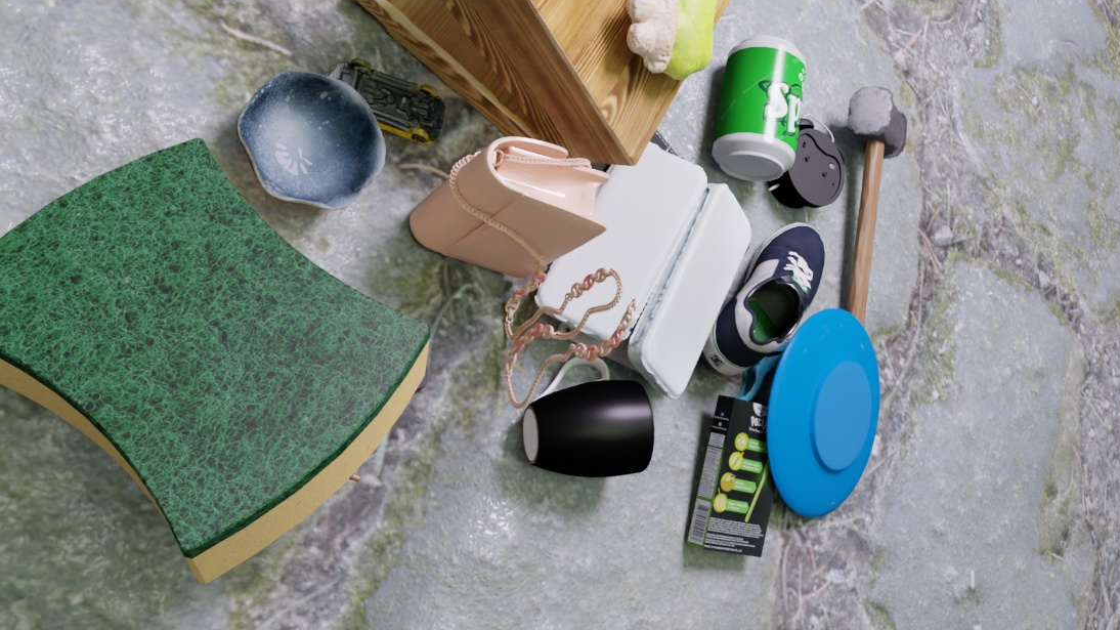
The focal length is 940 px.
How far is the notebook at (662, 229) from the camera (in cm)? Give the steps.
Edges: (698, 164), (600, 337)
Real size: about 19.8 cm
Apparent size = sqrt((698 - 600)^2 + (337 - 164)^2) = 199 px
Depth = focal length * real size / apparent size = 940 * 19.8 / 199 = 93.5 cm
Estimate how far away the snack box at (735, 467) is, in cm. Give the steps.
Edges: (749, 401), (723, 551)
Real size: about 15.3 cm
Apparent size = sqrt((749 - 723)^2 + (551 - 401)^2) = 152 px
Depth = focal length * real size / apparent size = 940 * 15.3 / 152 = 94.6 cm
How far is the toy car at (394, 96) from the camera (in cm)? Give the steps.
Edges: (329, 75), (444, 121)
Real size: about 10.5 cm
Apparent size = sqrt((444 - 329)^2 + (121 - 75)^2) = 124 px
Depth = focal length * real size / apparent size = 940 * 10.5 / 124 = 79.6 cm
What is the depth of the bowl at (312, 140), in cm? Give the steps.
Edges: (239, 140), (384, 140)
Real size: about 11.4 cm
Apparent size = 384 - 239 = 145 px
Depth = focal length * real size / apparent size = 940 * 11.4 / 145 = 73.9 cm
